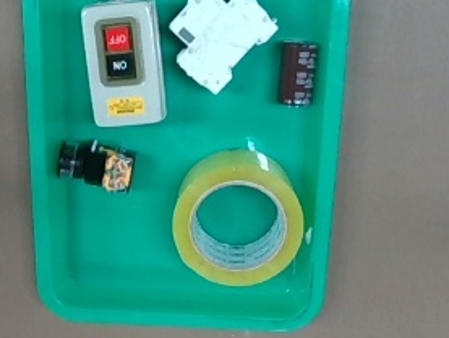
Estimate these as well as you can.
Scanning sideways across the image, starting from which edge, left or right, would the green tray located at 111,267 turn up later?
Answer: right
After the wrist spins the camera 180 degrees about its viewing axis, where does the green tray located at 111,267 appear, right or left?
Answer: right
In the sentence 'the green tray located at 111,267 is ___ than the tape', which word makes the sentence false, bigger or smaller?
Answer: smaller
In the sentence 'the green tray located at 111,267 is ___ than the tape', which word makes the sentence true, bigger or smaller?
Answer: bigger
